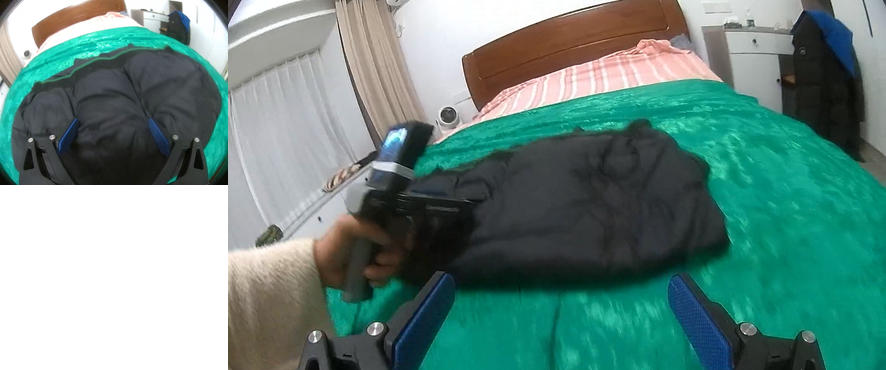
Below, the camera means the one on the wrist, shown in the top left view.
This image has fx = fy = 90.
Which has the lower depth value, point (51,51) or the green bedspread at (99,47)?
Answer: I'd say the green bedspread at (99,47).
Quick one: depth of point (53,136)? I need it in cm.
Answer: Somewhere near 6.2 cm.
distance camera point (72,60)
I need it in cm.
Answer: Maybe 32.2 cm.
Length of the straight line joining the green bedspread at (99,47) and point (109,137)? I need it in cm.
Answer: Close to 39.7 cm.
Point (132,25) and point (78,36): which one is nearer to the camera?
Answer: Point (78,36), I think.
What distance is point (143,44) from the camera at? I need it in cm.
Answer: 35.0 cm or so.
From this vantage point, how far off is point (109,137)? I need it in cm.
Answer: Looks like 8.6 cm.
